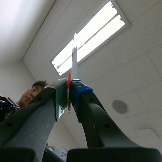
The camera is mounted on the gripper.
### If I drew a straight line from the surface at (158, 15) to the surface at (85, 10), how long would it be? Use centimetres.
65.7 cm

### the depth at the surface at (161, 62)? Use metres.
1.124 m

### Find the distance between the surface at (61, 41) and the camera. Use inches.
64.1 in

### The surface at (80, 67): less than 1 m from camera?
no

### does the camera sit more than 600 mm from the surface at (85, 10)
yes

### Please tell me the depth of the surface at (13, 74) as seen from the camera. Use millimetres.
2181 mm

